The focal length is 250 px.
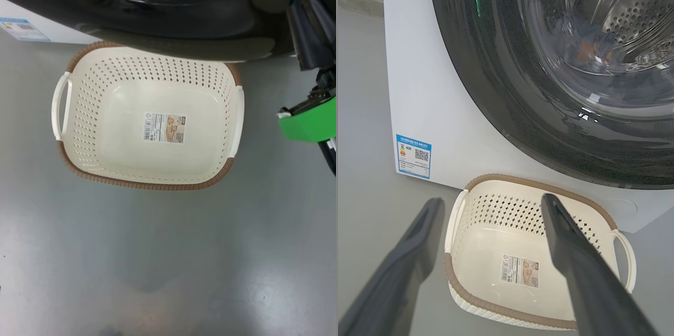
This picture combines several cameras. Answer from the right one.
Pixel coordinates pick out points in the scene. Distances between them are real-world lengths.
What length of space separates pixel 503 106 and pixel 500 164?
0.500 ft

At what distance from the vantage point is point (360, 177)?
49.1 centimetres

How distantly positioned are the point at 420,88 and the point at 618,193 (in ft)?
1.340

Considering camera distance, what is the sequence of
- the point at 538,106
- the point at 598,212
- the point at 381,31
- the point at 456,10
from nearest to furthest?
the point at 456,10 < the point at 538,106 < the point at 598,212 < the point at 381,31

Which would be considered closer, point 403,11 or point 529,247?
point 403,11

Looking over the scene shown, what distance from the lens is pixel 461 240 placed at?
0.468 meters

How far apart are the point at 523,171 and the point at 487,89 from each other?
19.7 centimetres

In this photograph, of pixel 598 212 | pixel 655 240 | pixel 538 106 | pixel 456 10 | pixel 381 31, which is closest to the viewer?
pixel 456 10

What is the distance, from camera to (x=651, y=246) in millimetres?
611

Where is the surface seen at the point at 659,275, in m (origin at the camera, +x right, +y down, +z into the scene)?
(0.348, 0.245, 0.563)

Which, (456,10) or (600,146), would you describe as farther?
(600,146)

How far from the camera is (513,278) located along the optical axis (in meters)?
0.460

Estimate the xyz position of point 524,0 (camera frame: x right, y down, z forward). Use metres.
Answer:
(0.020, -0.184, 0.259)

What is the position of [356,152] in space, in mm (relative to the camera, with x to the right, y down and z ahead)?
(-332, -34, 522)

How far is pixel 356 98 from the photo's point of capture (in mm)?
607

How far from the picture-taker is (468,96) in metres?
0.354

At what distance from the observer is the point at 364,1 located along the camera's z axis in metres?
0.802

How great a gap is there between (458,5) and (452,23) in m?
0.020

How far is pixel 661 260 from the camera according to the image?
1.947 feet

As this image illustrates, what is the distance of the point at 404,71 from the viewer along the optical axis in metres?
0.335

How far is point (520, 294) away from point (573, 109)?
0.334 metres

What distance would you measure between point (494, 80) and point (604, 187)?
0.307 metres

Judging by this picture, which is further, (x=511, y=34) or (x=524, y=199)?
(x=524, y=199)
